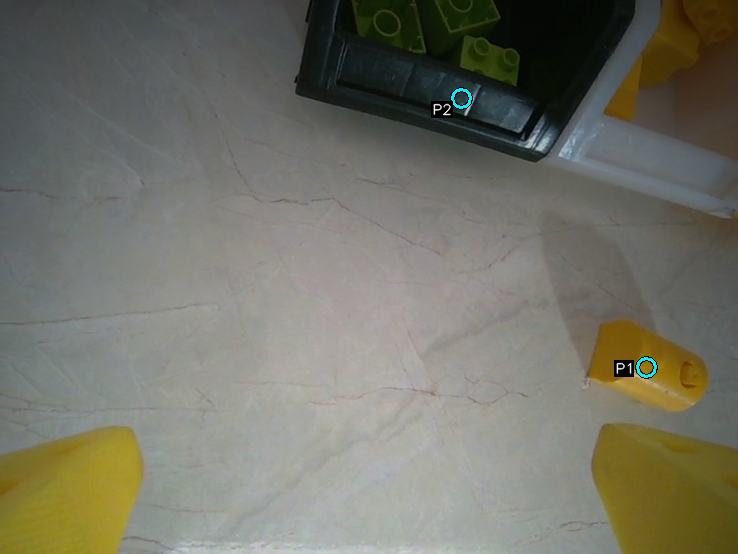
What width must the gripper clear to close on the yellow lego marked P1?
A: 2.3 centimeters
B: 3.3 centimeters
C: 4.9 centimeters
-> B
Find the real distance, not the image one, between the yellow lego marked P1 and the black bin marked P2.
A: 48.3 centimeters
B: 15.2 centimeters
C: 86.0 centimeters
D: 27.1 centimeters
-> B
